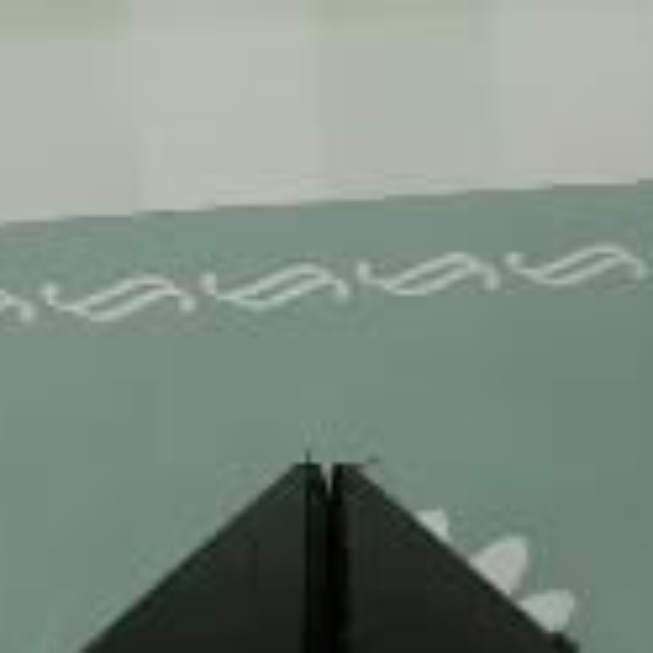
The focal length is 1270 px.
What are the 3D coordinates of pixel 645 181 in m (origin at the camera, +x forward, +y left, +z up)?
(0.287, -0.072, 0.033)

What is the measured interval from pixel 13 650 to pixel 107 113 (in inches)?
4.96

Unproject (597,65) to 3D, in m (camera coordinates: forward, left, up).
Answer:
(0.280, -0.060, 0.058)

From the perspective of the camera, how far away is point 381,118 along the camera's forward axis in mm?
277

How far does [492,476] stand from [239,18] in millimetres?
120

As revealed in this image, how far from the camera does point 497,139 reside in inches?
11.05

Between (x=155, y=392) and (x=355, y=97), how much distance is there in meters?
0.079

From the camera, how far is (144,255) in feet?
0.911

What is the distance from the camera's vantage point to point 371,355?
289mm

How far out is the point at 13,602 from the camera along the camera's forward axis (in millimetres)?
292

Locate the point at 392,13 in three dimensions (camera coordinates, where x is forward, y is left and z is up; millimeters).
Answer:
(272, -14, 68)

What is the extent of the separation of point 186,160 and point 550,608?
0.139m

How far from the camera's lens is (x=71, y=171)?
272mm

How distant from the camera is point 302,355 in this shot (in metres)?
0.287

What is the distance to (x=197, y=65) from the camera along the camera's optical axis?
27.0 centimetres

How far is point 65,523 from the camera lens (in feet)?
0.950

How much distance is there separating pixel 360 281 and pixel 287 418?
0.036 m

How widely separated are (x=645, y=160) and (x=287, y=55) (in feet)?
0.277
